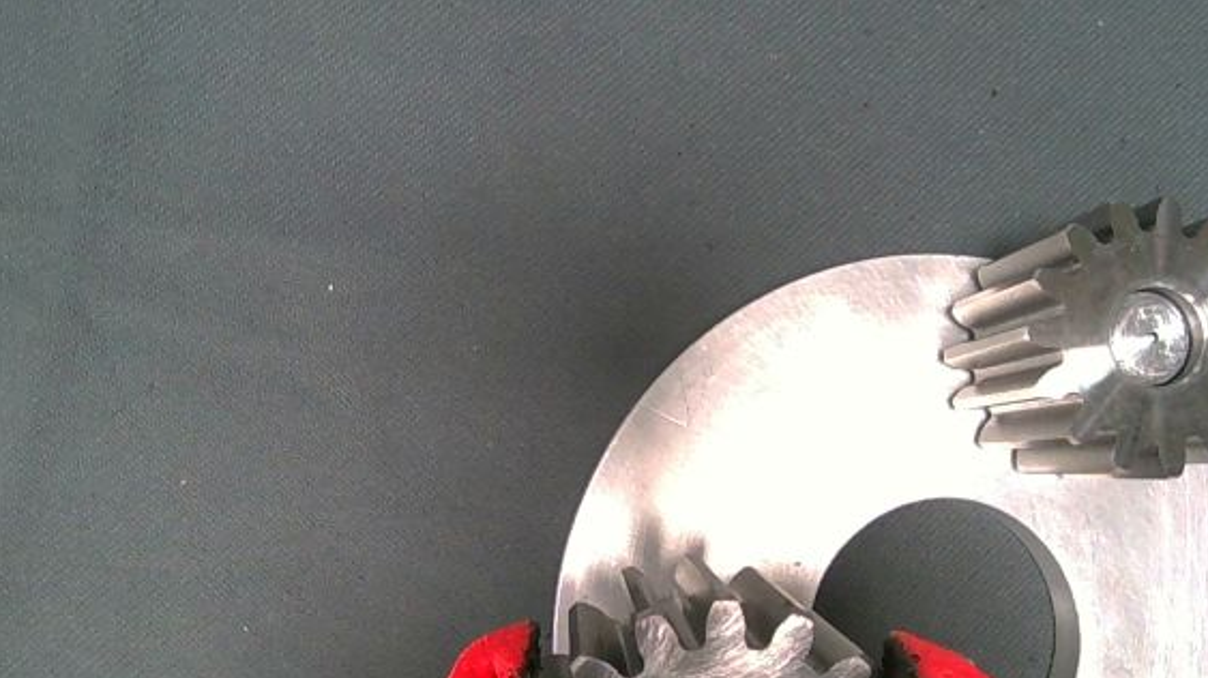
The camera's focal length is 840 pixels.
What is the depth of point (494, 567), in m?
0.140
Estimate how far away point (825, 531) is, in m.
0.140
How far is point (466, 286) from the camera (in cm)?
14.1
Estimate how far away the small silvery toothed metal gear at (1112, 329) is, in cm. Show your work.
Physical size ≈ 3.9 cm
Endpoints: (1112, 204), (1112, 473)
Size in the image = 473 - 204 = 269 px
Depth = focal length · physical size / size in the image = 840 · 3.9 / 269 = 12.2 cm
